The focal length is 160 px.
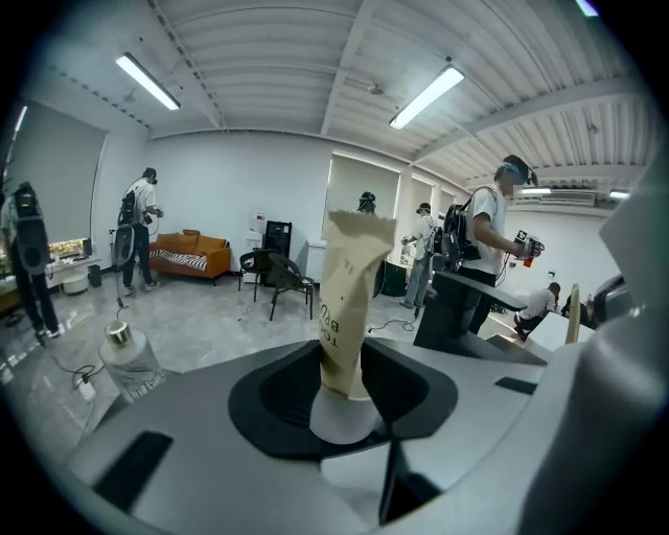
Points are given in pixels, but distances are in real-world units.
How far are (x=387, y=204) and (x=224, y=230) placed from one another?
3.182 m

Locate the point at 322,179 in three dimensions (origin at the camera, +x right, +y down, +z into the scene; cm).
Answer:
(-25.5, -151.5, 263.4)

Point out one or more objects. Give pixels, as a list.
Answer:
- white cup (342,419)
- beige printed wrapper (349,302)
- small clear bottle (132,361)
- black faucet (453,311)

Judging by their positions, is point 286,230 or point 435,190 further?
point 435,190

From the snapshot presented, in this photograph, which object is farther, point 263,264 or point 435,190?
point 435,190

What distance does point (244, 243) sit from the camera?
2487 mm

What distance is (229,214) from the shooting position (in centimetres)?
232.6

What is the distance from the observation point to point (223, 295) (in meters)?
1.794

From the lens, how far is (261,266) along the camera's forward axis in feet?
6.216

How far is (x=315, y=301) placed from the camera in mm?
2132

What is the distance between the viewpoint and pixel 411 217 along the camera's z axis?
326.0cm

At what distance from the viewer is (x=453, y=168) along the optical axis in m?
2.713

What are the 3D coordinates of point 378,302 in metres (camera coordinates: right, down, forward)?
(0.665, 0.623, 2.388)

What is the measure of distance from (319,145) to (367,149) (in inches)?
38.08

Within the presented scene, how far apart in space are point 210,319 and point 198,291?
2.545 feet

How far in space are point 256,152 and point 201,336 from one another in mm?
2850

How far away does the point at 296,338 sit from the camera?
52.33 inches

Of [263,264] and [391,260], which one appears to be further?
[391,260]
